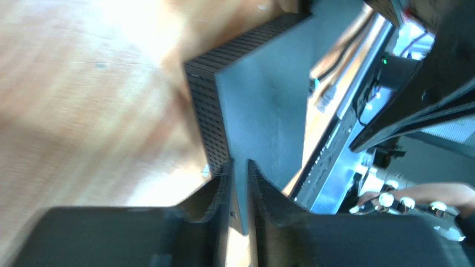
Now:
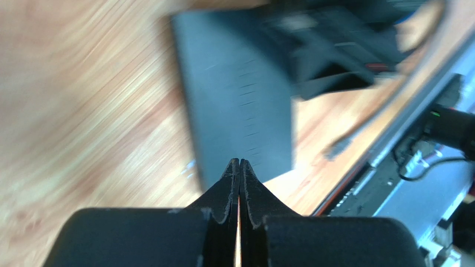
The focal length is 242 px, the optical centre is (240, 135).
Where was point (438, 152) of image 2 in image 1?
[378, 94]
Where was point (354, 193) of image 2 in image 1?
[327, 147]
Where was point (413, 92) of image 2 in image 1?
[371, 42]
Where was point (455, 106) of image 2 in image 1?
[393, 52]
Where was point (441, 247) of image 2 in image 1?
[367, 168]
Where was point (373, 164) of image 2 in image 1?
[340, 117]
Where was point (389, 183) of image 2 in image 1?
[349, 130]
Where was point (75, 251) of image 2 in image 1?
on the gripper
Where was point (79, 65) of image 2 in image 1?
[37, 74]
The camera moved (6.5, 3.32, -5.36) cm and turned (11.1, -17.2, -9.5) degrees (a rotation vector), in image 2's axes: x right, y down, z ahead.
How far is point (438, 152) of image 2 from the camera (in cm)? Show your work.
Match in image 1: (378, 94)
Lens distortion: small
Without the rotation = (378, 94) rotated by (-11.1, 17.2, 9.5) degrees = (499, 173)
Shift in x = 499 − 438 = 61 px
Pixels from centre = 499 − 240 = 259 px
Depth = (focal length × move right − pixels from centre × move ahead) ÷ shift = (242 × 6.5 − 259 × (-5.36)) ÷ 61 = (1573 − (-1388.24)) ÷ 61 = 2961.24 ÷ 61 = 48.5 cm
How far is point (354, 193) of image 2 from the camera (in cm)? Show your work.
Match in image 1: (327, 147)
Lens distortion: small
Without the rotation = (327, 147) rotated by (-11.1, 17.2, 9.5) degrees = (419, 226)
Shift in x = 419 − 354 = 65 px
Pixels from centre = 419 − 240 = 179 px
Depth = (focal length × move right − pixels from centre × move ahead) ÷ shift = (242 × 6.5 − 179 × (-5.36)) ÷ 65 = (1573 − (-959.44)) ÷ 65 = 2532.44 ÷ 65 = 39.0 cm
